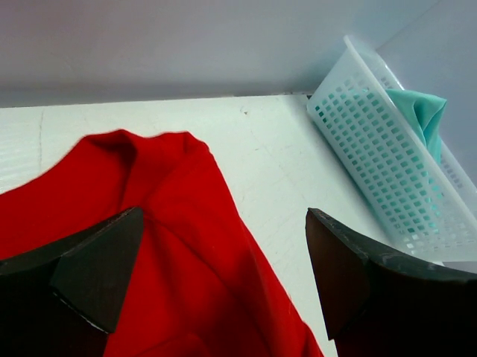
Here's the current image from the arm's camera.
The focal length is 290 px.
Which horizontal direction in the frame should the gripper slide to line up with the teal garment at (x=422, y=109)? right
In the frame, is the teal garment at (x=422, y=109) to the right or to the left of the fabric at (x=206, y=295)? right
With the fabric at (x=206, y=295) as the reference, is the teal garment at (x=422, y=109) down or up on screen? up
